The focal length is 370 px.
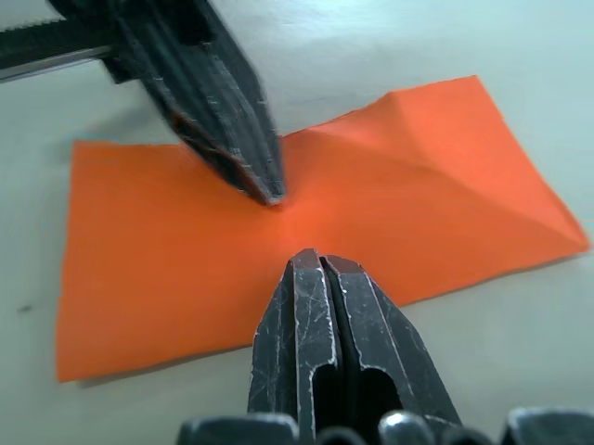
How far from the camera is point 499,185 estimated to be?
12.1 cm

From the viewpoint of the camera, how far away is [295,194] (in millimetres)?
119

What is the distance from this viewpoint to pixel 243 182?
0.370 ft

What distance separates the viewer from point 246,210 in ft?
0.388

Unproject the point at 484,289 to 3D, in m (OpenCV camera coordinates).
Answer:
(0.055, 0.021, 0.106)

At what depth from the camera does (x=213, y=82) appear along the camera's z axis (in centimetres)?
10.6

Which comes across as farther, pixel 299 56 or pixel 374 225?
pixel 299 56

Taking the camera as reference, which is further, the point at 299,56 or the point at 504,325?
the point at 299,56

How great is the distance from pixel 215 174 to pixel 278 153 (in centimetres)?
2.5

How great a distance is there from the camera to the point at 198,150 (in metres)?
0.116

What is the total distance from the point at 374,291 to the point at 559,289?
0.070 meters

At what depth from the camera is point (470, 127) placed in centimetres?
13.4

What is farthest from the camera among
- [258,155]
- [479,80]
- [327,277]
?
[479,80]

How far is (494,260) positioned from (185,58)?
0.109m

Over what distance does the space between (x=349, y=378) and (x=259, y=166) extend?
0.221ft

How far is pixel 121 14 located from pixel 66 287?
0.081 m

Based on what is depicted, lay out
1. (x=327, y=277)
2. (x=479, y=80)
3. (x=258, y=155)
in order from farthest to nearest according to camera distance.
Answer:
(x=479, y=80)
(x=258, y=155)
(x=327, y=277)

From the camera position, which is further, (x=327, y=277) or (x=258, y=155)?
(x=258, y=155)

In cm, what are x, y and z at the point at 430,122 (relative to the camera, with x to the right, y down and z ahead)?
(4.9, -3.6, 13.4)

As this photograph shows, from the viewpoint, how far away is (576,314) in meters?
0.102

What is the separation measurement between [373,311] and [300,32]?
15.3cm

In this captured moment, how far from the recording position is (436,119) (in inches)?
5.30

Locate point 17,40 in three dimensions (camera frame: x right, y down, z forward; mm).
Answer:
(-82, -52, 105)
